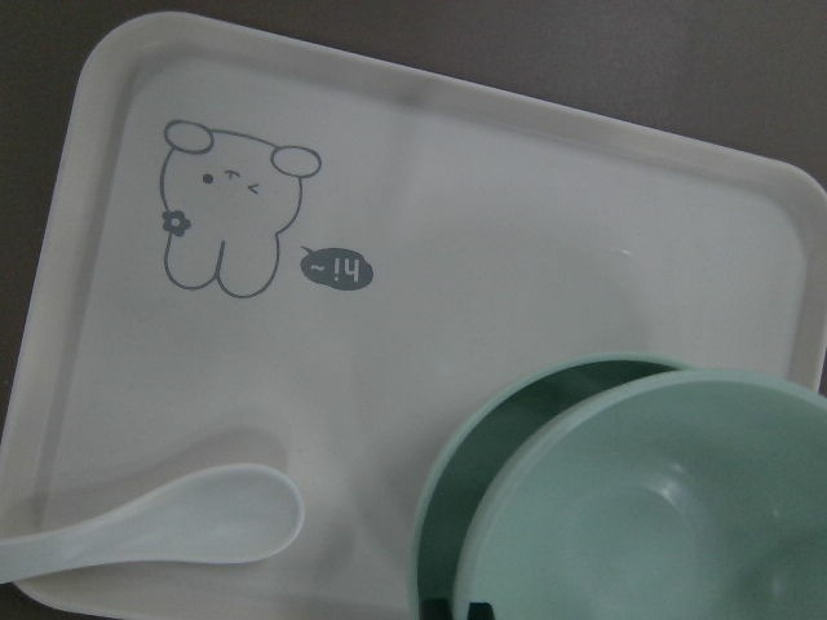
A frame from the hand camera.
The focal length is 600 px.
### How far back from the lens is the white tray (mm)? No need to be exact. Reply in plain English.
About 234 millimetres from the camera.

